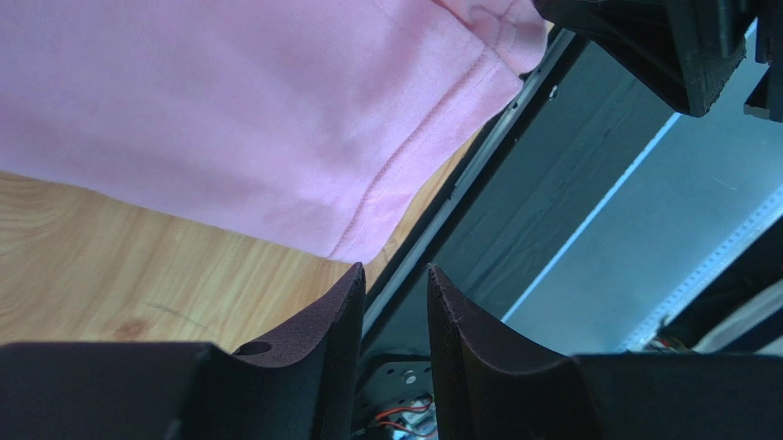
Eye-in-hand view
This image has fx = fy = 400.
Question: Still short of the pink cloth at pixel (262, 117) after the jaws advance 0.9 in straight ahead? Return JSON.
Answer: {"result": true}

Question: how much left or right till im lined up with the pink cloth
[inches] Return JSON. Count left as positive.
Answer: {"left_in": 2.0}

